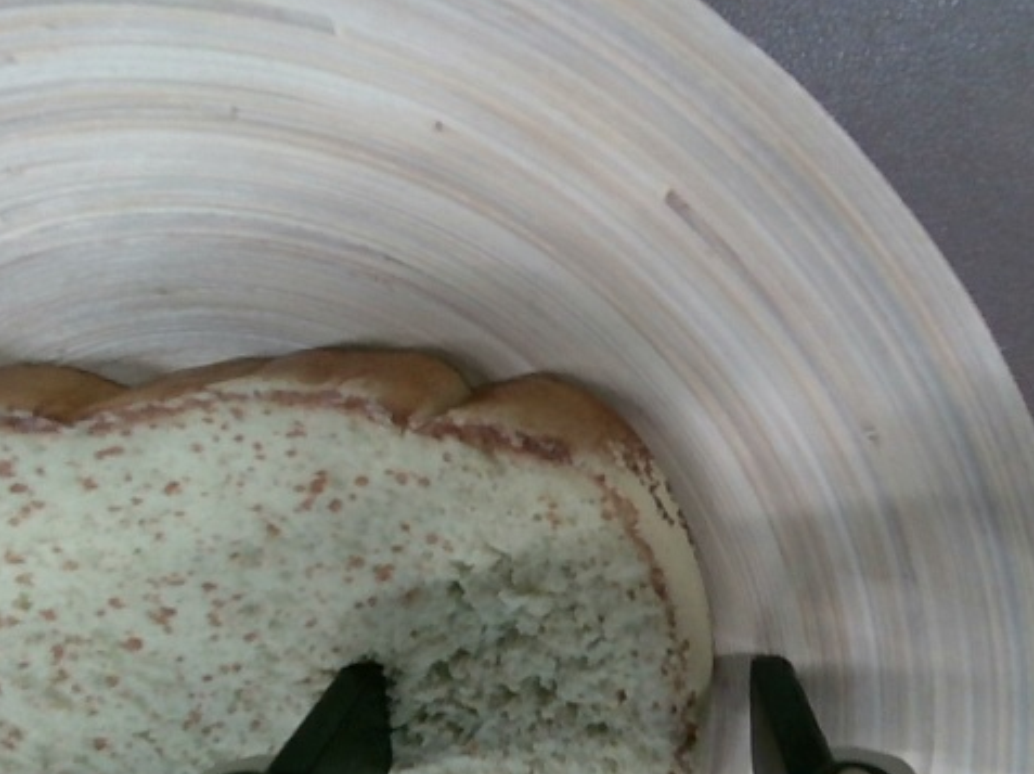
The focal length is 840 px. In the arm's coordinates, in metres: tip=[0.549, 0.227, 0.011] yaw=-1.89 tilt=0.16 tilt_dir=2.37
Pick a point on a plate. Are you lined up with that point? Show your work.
Plate: at (254, 109)
Where the gripper would land: (567, 690)
Error right in the picture ~ -0.042 m
Error up in the picture ~ 0.108 m
Picture right, in the arm's axes = (cos(yaw), sin(yaw)) = (cos(-1.89), sin(-1.89)) = (-0.314, -0.949)
Picture up, in the arm's axes = (-sin(yaw), cos(yaw)) = (0.949, -0.314)
Move = error right * picture right + error up * picture up = -0.042 * (-0.314, -0.949) + 0.108 * (0.949, -0.314) = (0.116, 0.006) m
New position = tip + move = (0.549, 0.227) + (0.116, 0.006) = (0.665, 0.233) m
Distance to move = sqrt(0.116**2 + 0.006**2) = 0.116 m
Lined up (within 0.02 m)? 0.116 >= 0.02, so no
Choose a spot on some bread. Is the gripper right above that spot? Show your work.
Bread: at (163, 560)
Where the gripper would land: (567, 690)
Error right in the picture ~ -0.065 m
Error up in the picture ~ 0.037 m
Picture right, in the arm's axes = (cos(yaw), sin(yaw)) = (cos(-1.89), sin(-1.89)) = (-0.314, -0.949)
Picture up, in the arm's axes = (-sin(yaw), cos(yaw)) = (0.949, -0.314)
Move = error right * picture right + error up * picture up = -0.065 * (-0.314, -0.949) + 0.037 * (0.949, -0.314) = (0.056, 0.050) m
New position = tip + move = (0.549, 0.227) + (0.056, 0.050) = (0.605, 0.277) m
Distance to move = sqrt(0.056**2 + 0.050**2) = 0.075 m
Lined up (within 0.02 m)? 0.075 >= 0.02, so no
